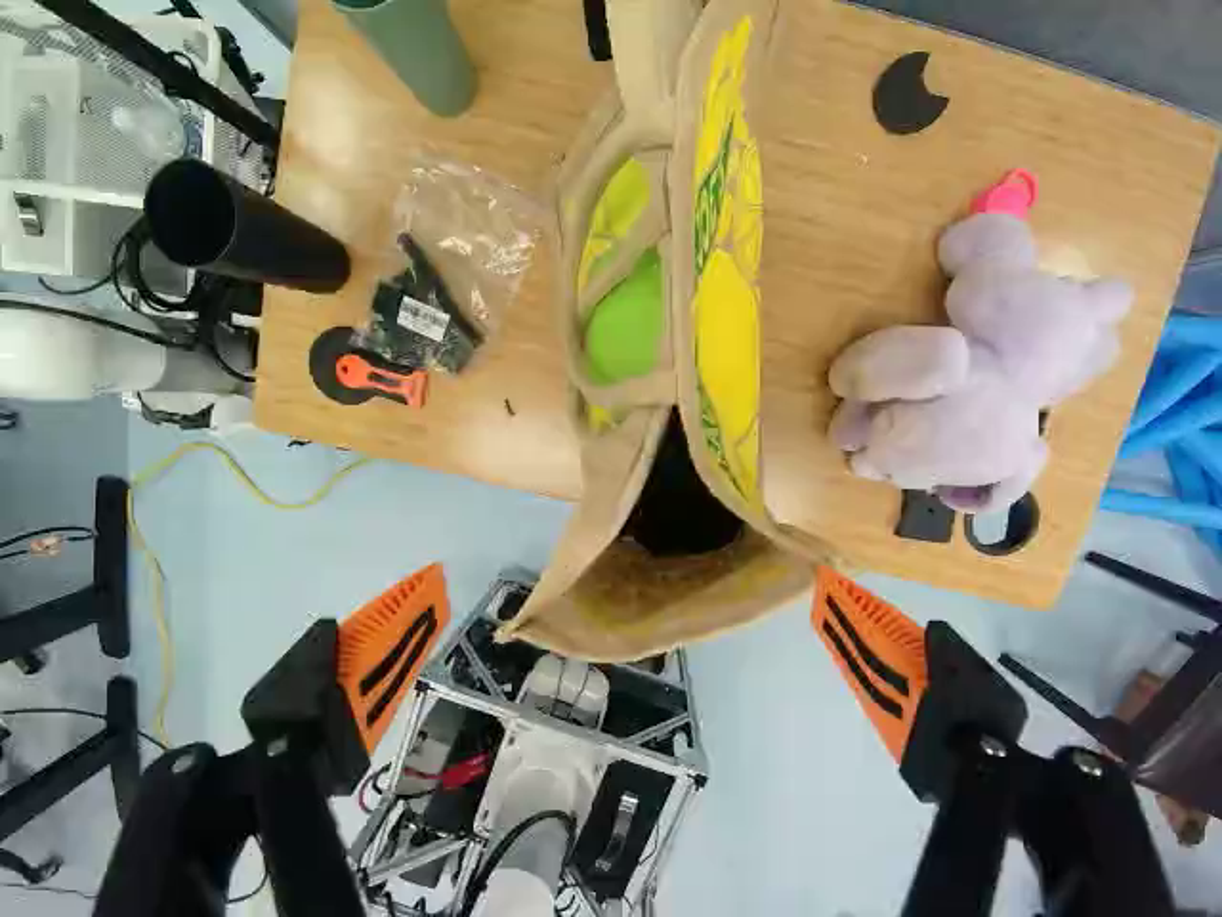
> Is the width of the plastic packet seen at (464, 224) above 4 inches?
yep
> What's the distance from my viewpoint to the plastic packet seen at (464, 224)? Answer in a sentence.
I'd say 20.6 inches.
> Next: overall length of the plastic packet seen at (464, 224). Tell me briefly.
close to 9.2 inches
